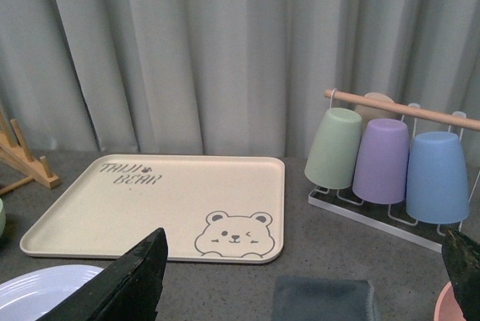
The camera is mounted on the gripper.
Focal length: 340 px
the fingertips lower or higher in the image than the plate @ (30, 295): higher
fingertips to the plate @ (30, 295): left 29 cm, down 26 cm, forward 18 cm
